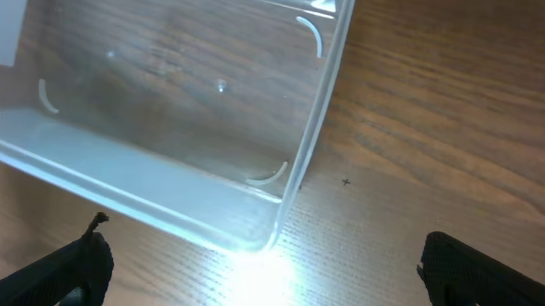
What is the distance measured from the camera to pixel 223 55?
0.927 ft

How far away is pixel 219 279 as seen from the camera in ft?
0.982

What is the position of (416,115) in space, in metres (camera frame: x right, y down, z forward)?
(0.111, -0.029, 0.252)

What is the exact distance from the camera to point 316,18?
26.3 cm

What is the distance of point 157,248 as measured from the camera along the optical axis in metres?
0.311

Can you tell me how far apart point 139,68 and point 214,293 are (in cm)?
22.2

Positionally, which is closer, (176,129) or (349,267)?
(349,267)

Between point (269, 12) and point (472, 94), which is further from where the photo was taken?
point (269, 12)

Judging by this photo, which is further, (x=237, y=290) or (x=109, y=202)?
(x=237, y=290)

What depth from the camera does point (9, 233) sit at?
0.352 metres

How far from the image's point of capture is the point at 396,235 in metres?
0.262

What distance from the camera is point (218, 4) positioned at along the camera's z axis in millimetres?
280

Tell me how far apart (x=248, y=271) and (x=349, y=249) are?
90mm

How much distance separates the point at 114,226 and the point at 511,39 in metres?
0.374

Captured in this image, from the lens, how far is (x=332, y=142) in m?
0.268

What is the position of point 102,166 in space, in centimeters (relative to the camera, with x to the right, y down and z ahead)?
(-13.5, 1.1, 25.4)

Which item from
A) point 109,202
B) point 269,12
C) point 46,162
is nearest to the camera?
point 109,202

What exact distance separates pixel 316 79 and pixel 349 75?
1.04 inches

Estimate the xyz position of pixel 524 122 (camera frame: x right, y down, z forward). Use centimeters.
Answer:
(18.2, -2.2, 23.7)

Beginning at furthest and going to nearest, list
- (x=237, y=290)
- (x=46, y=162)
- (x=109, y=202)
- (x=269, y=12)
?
(x=237, y=290), (x=269, y=12), (x=46, y=162), (x=109, y=202)

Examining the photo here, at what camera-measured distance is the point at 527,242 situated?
0.243 meters

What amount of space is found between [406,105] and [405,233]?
10.1cm

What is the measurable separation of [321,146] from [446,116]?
0.097m
